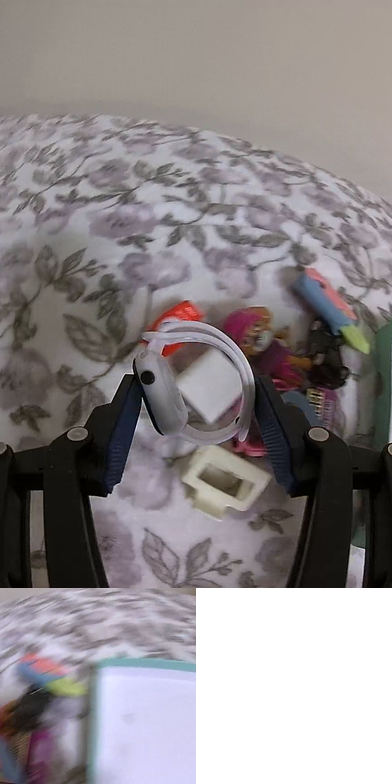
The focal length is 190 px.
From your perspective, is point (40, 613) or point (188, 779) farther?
point (40, 613)

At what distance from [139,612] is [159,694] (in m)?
0.198

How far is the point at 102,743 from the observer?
195 mm

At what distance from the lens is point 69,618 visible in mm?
355

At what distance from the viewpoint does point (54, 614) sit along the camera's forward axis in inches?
14.59

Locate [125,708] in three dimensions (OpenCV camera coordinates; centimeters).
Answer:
(3.2, 2.5, 22.0)

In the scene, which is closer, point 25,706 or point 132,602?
point 25,706

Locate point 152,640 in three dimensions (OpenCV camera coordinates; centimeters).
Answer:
(9.0, -7.8, 30.2)

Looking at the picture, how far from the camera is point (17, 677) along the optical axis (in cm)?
26.7

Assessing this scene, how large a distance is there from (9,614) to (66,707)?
31.8cm

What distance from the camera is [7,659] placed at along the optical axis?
0.968 feet

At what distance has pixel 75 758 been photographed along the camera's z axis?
0.616 feet

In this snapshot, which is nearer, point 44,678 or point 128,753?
point 128,753

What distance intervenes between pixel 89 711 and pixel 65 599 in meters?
0.307

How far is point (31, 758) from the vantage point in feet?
0.580

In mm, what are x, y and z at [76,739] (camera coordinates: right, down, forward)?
(-22, 58, 201)

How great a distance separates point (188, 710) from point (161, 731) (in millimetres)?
50

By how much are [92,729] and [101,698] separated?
5.8 centimetres

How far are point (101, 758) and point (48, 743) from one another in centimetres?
6.2

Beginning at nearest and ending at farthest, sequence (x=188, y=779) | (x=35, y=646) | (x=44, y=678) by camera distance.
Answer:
(x=188, y=779), (x=44, y=678), (x=35, y=646)

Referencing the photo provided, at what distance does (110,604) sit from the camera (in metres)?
0.383

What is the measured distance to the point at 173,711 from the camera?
217mm

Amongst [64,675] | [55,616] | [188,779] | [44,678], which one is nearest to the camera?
[188,779]
